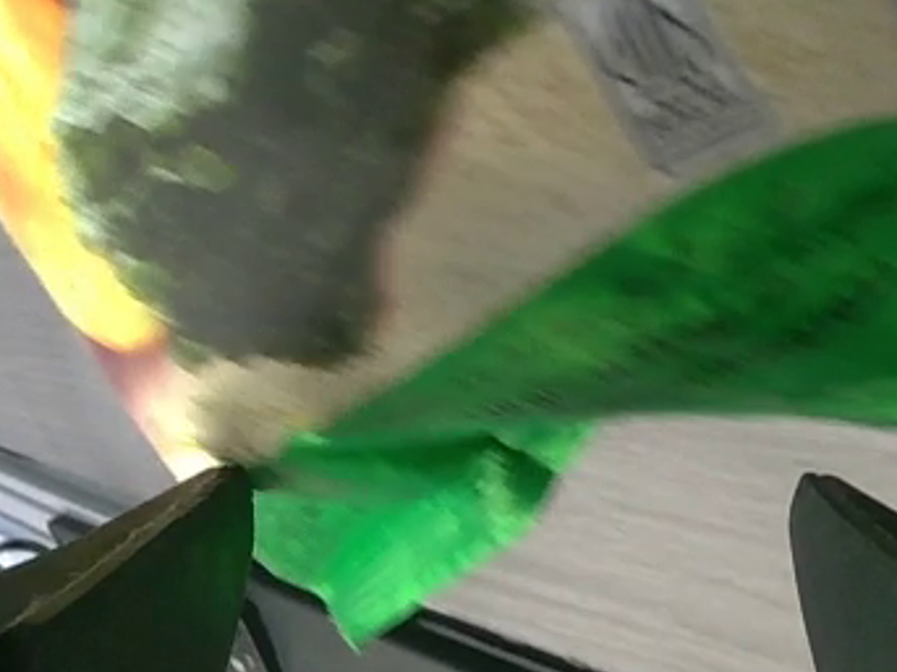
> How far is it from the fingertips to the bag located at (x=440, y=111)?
About 6.3 centimeters.
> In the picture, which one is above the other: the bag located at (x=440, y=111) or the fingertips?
The bag located at (x=440, y=111).
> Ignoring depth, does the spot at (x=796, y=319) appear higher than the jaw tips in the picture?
Yes.
